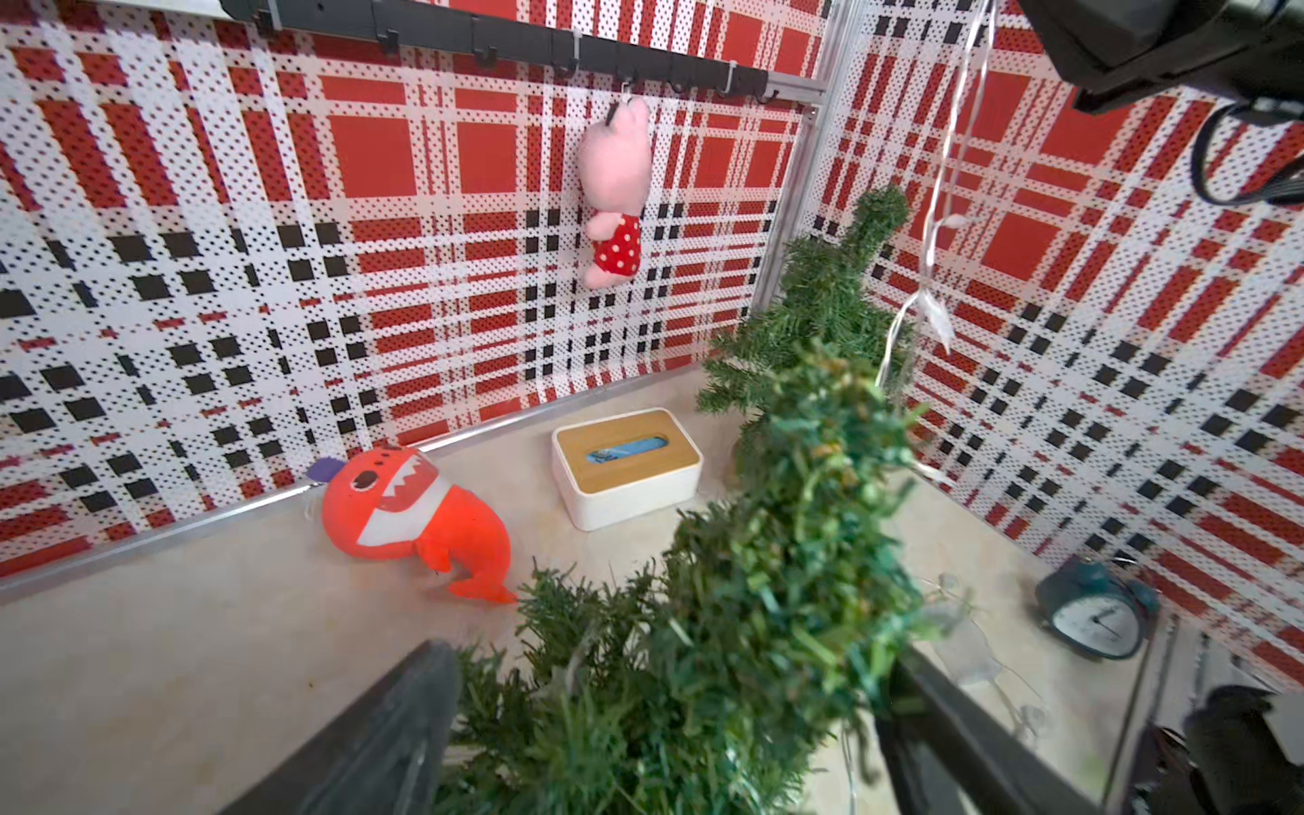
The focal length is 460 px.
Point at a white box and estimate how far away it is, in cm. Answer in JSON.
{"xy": [649, 479], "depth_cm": 56.9}
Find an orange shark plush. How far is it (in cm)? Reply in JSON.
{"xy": [396, 511], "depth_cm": 44.9}
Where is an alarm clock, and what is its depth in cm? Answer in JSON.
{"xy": [1102, 612], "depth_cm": 51.9}
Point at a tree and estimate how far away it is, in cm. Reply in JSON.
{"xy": [785, 640], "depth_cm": 8.8}
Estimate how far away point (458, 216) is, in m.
0.541
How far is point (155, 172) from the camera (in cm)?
37.2
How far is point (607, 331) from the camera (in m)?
0.799
